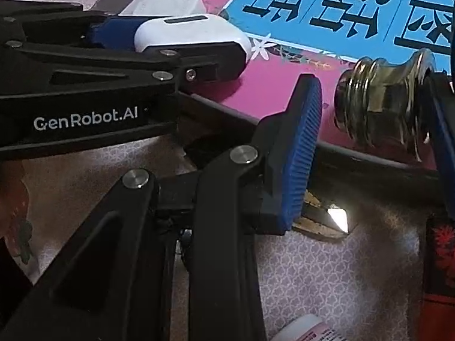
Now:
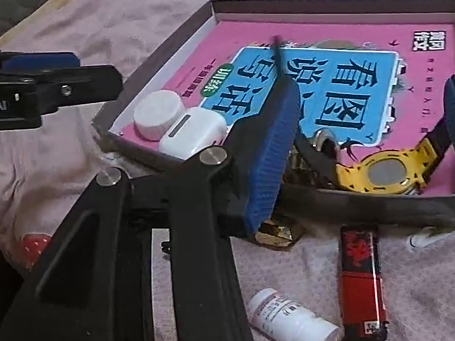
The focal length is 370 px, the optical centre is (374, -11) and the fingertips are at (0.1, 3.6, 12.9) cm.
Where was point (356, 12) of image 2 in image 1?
out of view
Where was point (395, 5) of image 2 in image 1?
out of view
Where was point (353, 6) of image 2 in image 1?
out of view
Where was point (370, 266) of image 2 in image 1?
out of view
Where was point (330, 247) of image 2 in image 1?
[405, 245]
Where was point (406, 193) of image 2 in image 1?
out of view
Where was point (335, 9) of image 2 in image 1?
out of view
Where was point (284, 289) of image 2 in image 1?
[327, 308]
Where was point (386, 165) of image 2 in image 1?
out of view
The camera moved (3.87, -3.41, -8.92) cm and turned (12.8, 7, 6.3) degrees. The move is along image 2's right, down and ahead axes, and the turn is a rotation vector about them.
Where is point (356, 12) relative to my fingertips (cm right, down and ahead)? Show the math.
Match in image 1: out of view, so can't triangulate
Depth by eye: about 39.1 cm
Right of the camera = (x - centre x) * depth / focal length = (356 - 374) * 39.1 / 370 = -1.9 cm
Down from the camera = (y - centre y) * depth / focal length = (12 - (-11)) * 39.1 / 370 = 2.4 cm
From the fingertips = (right, down, depth) - fingertips = (-1.9, 2.4, 39.1) - (0.1, 3.6, 12.9) = (-2.0, -1.2, 26.2) cm
Is that point where the fingertips would close? no
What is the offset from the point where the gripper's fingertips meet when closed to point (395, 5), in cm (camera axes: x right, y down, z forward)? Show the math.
Match in image 1: out of view, so can't triangulate
Depth by eye: about 38.1 cm
Right of the camera = (x - centre x) * depth / focal length = (395 - 374) * 38.1 / 370 = 2.2 cm
Down from the camera = (y - centre y) * depth / focal length = (5 - (-11)) * 38.1 / 370 = 1.6 cm
From the fingertips = (right, down, depth) - fingertips = (2.2, 1.6, 38.1) - (0.1, 3.6, 12.9) = (2.1, -2.0, 25.2) cm
Is that point where the fingertips would close? no
